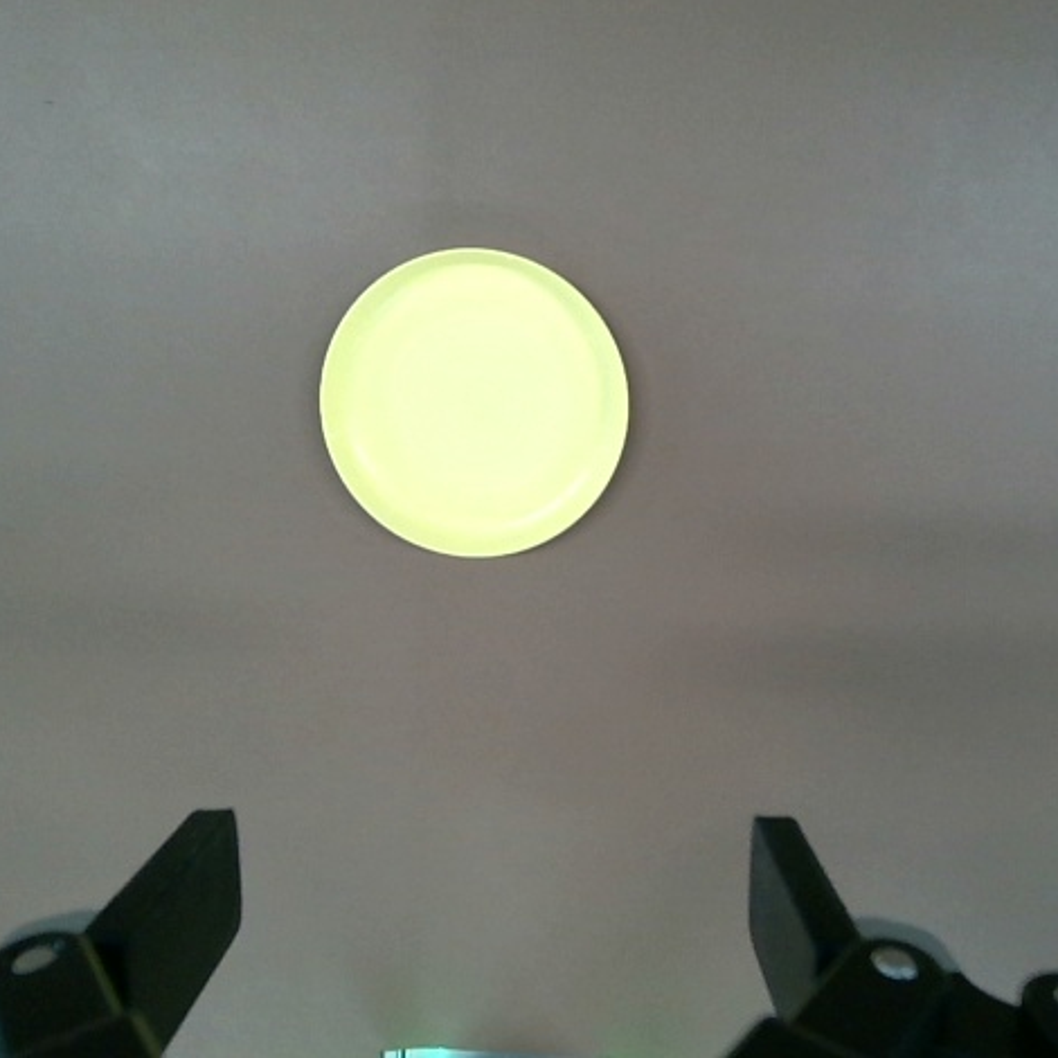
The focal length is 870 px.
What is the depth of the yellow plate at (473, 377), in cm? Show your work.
True size: about 18.3 cm
Opposite edges: (473, 248), (473, 554)
Size in the image = 554 - 248 = 306 px
Depth = focal length * true size / size in the image = 870 * 18.3 / 306 = 52.0 cm
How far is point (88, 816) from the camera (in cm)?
58.7
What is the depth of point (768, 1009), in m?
0.60
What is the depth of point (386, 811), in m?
0.58
